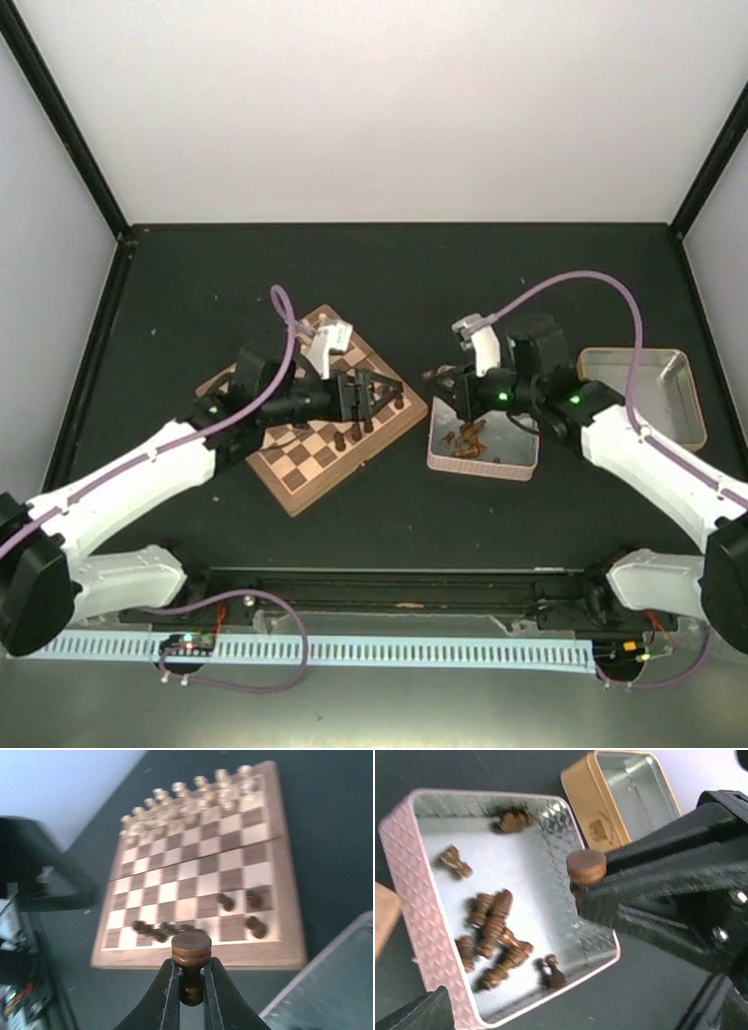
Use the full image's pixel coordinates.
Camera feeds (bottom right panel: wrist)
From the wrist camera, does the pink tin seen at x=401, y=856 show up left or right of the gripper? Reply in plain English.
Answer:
With respect to the fingers, the pink tin seen at x=401, y=856 is located on the left.
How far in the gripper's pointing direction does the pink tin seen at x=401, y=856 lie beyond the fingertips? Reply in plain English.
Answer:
The approach-axis offset between the TCP and the pink tin seen at x=401, y=856 is 17.4 centimetres.
